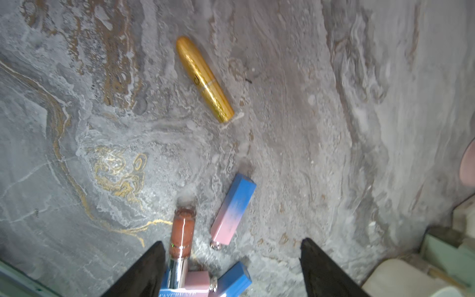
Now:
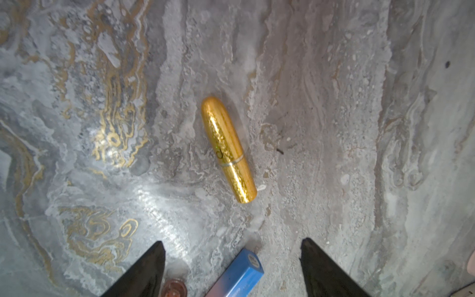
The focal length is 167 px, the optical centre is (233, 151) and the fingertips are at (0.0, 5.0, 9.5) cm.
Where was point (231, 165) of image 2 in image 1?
[207, 88]
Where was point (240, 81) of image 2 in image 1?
[203, 26]
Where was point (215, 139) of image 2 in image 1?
[190, 67]
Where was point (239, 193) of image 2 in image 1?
[218, 112]
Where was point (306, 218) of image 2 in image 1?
[286, 140]
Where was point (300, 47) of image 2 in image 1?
out of view
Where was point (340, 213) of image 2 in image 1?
[316, 133]
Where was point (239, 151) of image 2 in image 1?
[210, 76]
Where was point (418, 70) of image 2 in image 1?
out of view
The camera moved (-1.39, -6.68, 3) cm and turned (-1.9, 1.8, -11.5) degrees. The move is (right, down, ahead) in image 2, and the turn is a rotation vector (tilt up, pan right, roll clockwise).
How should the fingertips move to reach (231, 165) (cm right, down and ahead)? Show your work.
Match in image 1: (207, 88)
Lens distortion: small
With the camera's turn undone = (207, 88) rotated by (1.9, -1.8, 11.5) degrees = (215, 77)
Parallax in y = 77 - 165 = -88 px
Pixels from centre = 77 - 151 = -74 px
Depth = (focal length * move down - pixels from centre * move ahead) / parallax = (167 * (-6.68) - (-74) * 3) / (-88) = (-1115.56 - (-222)) / (-88) = -893.56 / (-88) = 10.2 cm
Right of the camera = (x - centre x) * depth / focal length = (231 - 233) * 10.2 / 167 = -0.1 cm
Down from the camera = (y - centre y) * depth / focal length = (165 - 151) * 10.2 / 167 = 0.9 cm
From the fingertips = (right, down, depth) - fingertips = (-0.1, 0.9, 10.2) - (0.0, 5.0, 9.5) = (-0.1, -4.1, 0.7) cm
Would closing now pinch that exact spot? no
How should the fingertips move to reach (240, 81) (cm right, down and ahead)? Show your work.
Match in image 1: (203, 26)
Lens distortion: small
With the camera's turn undone = (203, 26) rotated by (1.9, -1.8, 11.5) degrees = (224, 13)
Parallax in y = 13 - 81 = -68 px
Pixels from centre = 13 - 151 = -138 px
Depth = (focal length * move down - pixels from centre * move ahead) / parallax = (167 * (-6.68) - (-138) * 3) / (-68) = (-1115.56 - (-414)) / (-68) = -701.56 / (-68) = 10.3 cm
Right of the camera: about 0.5 cm
Down from the camera: about -4.1 cm
From the fingertips = (right, down, depth) - fingertips = (0.5, -4.1, 10.3) - (0.0, 5.0, 9.5) = (0.5, -9.1, 0.8) cm
Would closing now pinch that exact spot? no
